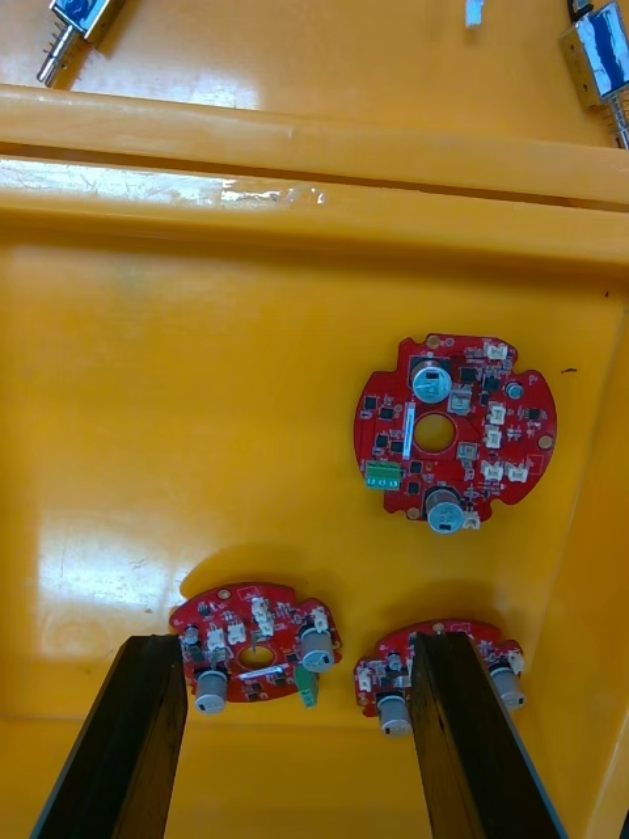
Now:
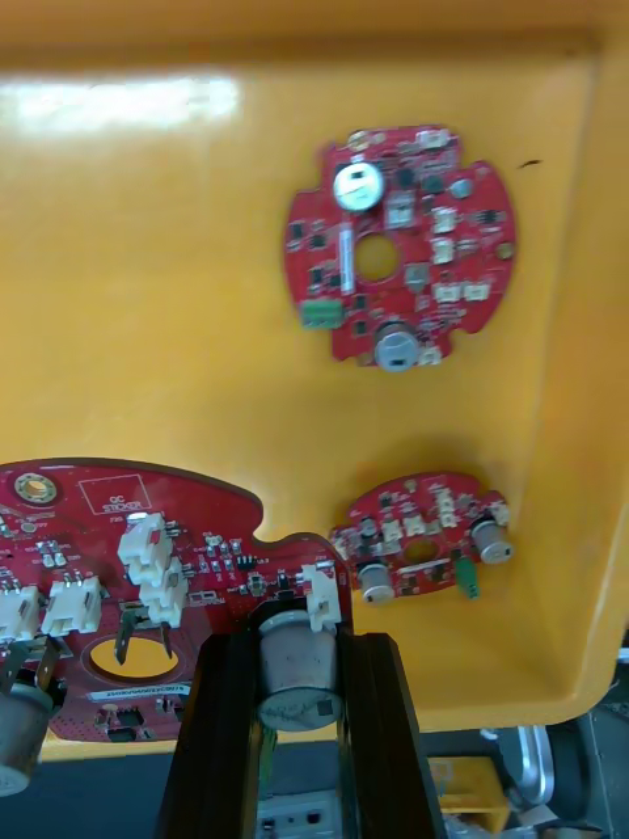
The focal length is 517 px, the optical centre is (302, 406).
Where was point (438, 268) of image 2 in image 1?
[486, 449]
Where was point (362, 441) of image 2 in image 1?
[397, 581]
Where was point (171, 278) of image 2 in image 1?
[254, 426]
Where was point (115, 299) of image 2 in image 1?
[202, 437]
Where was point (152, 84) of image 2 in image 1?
[269, 277]
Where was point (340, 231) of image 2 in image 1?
[406, 408]
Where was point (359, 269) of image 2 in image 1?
[418, 439]
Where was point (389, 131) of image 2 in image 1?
[460, 337]
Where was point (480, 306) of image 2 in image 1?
[519, 485]
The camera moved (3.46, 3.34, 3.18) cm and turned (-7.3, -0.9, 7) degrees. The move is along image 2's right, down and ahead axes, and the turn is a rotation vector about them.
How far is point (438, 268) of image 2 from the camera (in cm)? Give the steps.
Same point in image 1: (486, 449)
Lens distortion: small
Without the rotation = (486, 449) rotated by (7.3, 0.9, -7) degrees = (495, 360)
Parallax in y = 360 - 268 = 92 px
Pixels from centre = 360 - 406 = -46 px
Depth = (focal length * move down - pixels from centre * move ahead) / parallax = (517 * 3.34 - (-46) * 3.18) / 92 = (1726.78 - (-146.28)) / 92 = 1873.06 / 92 = 20.4 cm
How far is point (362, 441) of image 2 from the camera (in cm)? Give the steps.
Same point in image 1: (397, 581)
Lens distortion: small
Without the rotation = (397, 581) rotated by (7.3, 0.9, -7) degrees = (418, 498)
Parallax in y = 498 - 441 = 57 px
Pixels from centre = 498 - 406 = 92 px
Depth = (focal length * move down - pixels from centre * move ahead) / parallax = (517 * 3.34 - 92 * 3.18) / 57 = (1726.78 - 292.56) / 57 = 1434.22 / 57 = 25.2 cm
